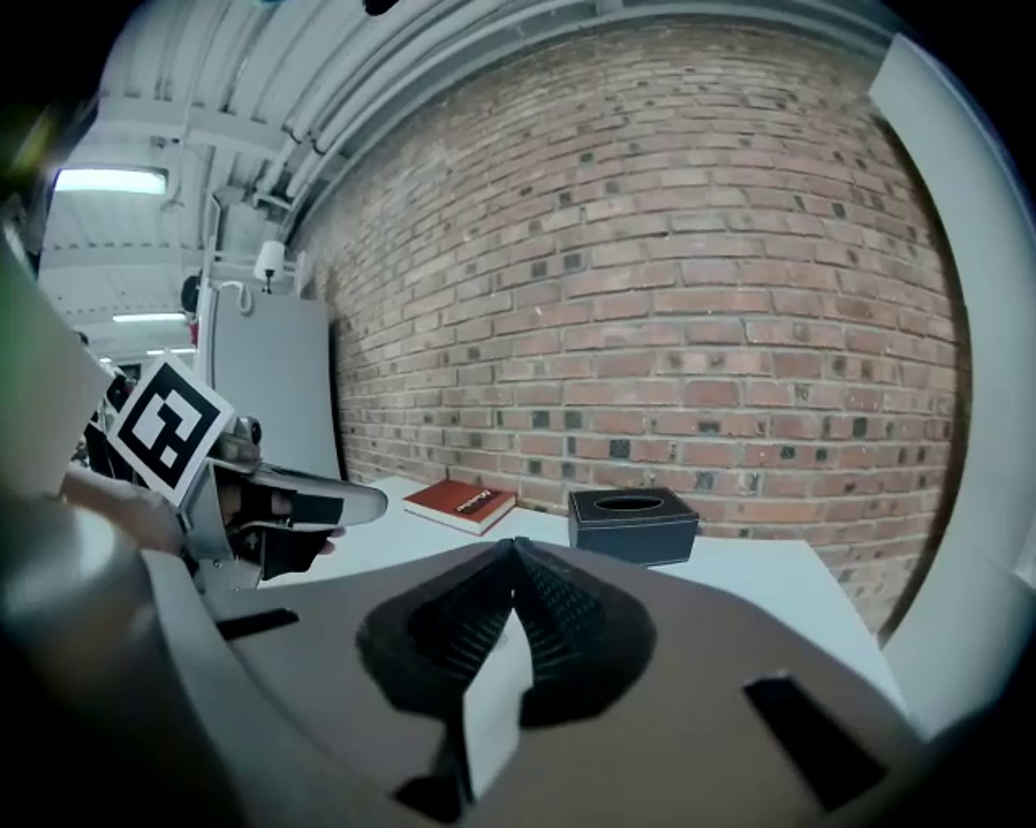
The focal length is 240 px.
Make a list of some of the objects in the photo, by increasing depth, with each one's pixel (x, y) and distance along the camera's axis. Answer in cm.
- black tissue box: [638, 526], 33.3 cm
- red book: [468, 508], 52.4 cm

